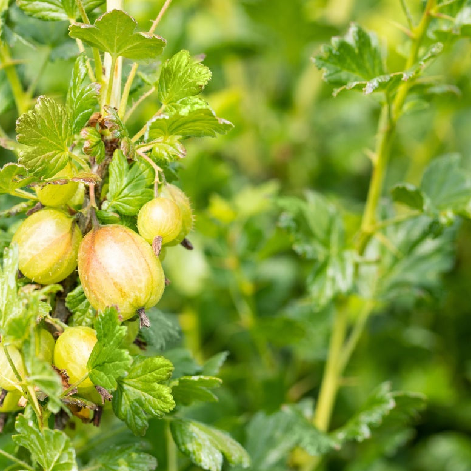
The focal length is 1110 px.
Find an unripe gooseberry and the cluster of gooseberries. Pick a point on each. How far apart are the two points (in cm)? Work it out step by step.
Unripe gooseberry: pixel (119, 271), depth ≈ 22.1 cm
Cluster of gooseberries: pixel (98, 273), depth ≈ 22.3 cm
Difference across the image ≈ 0.4 cm
Depth difference = 22.3 - 22.1 = 0.2 cm
Distance = √(difference across the image² + depth difference²) = √(0.4² + 0.2²) = 0.4 cm
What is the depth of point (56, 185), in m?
0.229
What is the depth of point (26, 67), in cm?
29.4
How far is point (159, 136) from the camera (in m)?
0.232
